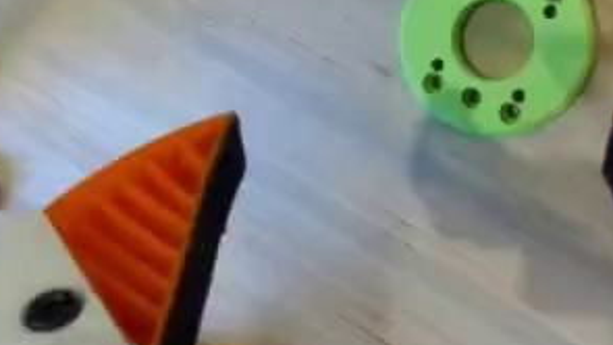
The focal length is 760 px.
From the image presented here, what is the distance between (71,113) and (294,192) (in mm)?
140

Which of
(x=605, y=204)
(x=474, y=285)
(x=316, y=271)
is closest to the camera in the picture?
(x=605, y=204)

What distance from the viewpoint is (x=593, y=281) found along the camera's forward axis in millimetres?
351

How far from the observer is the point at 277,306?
41.9 cm

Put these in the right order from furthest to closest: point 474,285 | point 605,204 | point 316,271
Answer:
point 316,271 → point 474,285 → point 605,204

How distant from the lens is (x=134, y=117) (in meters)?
0.433

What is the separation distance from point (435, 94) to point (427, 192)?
54mm

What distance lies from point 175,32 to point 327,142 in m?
0.102

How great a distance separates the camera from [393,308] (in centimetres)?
39.3

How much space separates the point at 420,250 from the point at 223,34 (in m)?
0.152

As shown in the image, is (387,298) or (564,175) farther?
(387,298)

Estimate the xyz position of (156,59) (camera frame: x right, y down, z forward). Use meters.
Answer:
(-0.080, -0.062, 0.421)

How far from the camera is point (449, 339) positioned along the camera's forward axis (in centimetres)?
38.4

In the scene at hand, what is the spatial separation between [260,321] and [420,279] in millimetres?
94

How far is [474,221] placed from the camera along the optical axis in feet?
1.210

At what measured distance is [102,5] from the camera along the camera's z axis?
0.428 metres

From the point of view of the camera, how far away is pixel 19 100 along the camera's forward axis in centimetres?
46.1

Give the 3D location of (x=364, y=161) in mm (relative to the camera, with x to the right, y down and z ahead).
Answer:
(30, -6, 385)

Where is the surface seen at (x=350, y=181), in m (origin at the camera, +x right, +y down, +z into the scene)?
(0.023, 0.005, 0.390)

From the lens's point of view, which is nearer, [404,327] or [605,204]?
[605,204]

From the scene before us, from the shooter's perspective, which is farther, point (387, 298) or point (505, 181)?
point (387, 298)

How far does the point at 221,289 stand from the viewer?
430mm

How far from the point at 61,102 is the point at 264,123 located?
4.93 inches
